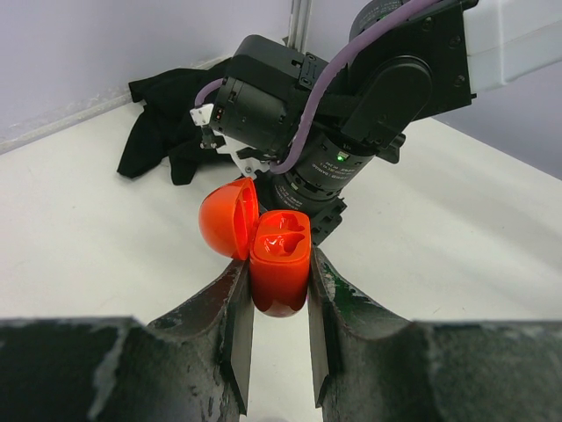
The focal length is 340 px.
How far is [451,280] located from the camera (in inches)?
16.40

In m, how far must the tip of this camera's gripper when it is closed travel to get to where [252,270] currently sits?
0.038

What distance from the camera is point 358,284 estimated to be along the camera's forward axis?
0.398 m

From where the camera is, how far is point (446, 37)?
173 mm

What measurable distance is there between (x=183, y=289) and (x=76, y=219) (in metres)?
0.168

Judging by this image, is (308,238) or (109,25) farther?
(109,25)

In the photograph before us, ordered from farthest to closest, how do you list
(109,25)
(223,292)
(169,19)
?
(169,19) → (109,25) → (223,292)

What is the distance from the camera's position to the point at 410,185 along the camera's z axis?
20.66 inches

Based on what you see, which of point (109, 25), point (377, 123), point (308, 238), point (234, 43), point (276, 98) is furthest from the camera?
point (234, 43)

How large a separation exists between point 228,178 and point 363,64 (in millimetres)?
328

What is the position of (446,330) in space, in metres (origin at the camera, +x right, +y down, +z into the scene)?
(0.016, 0.012, 0.034)

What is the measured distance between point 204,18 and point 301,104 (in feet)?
1.682

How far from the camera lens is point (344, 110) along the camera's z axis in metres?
0.204

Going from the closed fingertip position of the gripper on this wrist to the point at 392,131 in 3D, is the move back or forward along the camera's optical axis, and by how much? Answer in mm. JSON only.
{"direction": "forward", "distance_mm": 53}

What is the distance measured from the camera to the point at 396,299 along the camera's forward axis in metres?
0.391

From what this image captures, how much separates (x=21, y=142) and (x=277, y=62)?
0.455 metres

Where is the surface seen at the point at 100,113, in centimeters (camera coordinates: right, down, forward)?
(-30.2, -15.6, 55.1)

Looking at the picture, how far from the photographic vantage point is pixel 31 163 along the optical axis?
0.464 m

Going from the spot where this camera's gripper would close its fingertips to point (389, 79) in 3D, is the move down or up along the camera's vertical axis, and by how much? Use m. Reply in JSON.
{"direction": "up", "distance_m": 0.088}

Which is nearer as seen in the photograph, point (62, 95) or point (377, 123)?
point (377, 123)

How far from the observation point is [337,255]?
422 millimetres

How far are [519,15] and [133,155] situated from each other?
1.482 feet

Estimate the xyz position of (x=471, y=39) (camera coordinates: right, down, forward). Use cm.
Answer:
(9.5, -8.8, 17.4)

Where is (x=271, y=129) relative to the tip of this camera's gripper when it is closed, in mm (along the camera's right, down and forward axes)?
(-7, -74, 83)

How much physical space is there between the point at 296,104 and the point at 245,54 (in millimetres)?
43

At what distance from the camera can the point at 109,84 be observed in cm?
54.7

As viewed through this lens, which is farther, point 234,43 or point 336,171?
point 234,43
